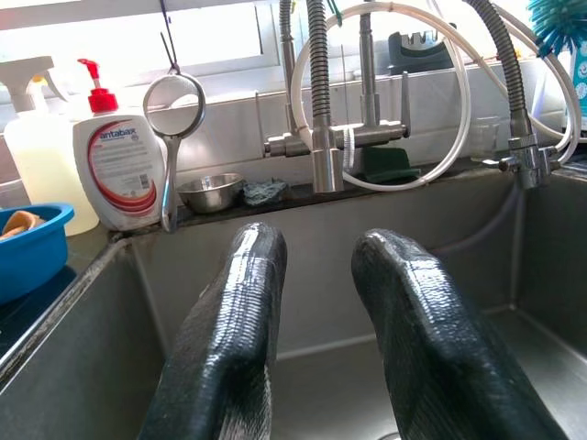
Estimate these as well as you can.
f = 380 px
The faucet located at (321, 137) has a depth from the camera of 27.2 cm.
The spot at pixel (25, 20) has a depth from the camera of 42.3 cm.
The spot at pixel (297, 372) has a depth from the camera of 49.1 cm.
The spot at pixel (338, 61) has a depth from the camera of 47.6 cm.
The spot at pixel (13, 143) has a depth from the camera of 40.7 cm.
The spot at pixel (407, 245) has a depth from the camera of 8.1 cm.
